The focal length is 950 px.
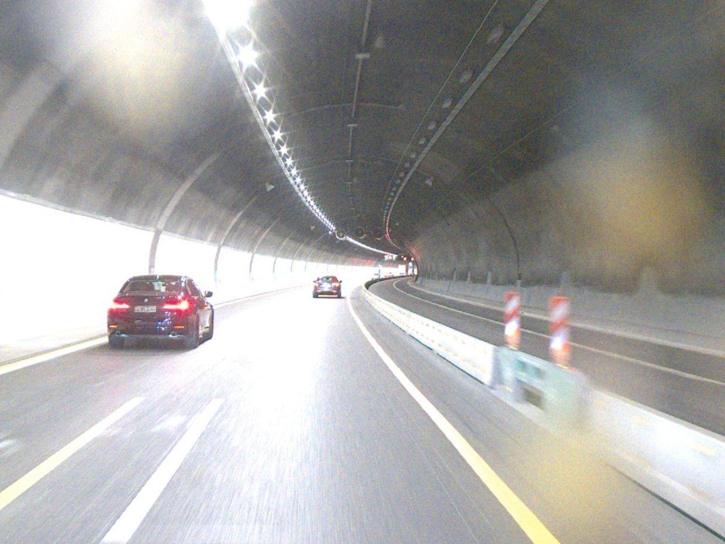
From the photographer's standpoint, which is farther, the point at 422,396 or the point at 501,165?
the point at 501,165

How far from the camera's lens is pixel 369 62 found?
31301 mm

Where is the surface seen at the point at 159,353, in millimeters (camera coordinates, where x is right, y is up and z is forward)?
(-3895, -1490, 18179)

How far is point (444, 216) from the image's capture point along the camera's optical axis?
226 ft

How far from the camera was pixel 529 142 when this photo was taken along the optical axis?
3454cm

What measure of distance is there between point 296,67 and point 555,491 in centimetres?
2496

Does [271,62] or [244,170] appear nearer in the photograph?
[271,62]

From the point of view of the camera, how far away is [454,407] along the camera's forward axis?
11310mm

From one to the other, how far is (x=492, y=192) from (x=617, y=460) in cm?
3998

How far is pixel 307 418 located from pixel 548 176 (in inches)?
1078

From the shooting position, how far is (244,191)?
2050 inches

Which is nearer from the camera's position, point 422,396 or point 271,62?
point 422,396

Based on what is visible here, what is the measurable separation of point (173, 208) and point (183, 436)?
100 feet

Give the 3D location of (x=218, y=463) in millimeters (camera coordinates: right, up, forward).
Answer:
(-1188, -1504, 7795)

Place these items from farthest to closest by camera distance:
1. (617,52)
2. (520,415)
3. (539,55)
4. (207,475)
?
(539,55), (617,52), (520,415), (207,475)

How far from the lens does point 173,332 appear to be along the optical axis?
17802 millimetres

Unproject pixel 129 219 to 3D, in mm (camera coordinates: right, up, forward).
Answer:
(-7986, 1708, 32399)

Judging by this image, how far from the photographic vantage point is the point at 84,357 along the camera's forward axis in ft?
57.4

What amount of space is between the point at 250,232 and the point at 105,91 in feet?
153

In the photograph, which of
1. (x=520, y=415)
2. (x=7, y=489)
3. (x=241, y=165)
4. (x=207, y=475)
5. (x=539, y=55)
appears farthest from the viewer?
(x=241, y=165)

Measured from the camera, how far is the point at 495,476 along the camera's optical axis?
7.42 meters

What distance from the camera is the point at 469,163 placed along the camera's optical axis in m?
45.1

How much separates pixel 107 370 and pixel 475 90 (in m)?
19.7
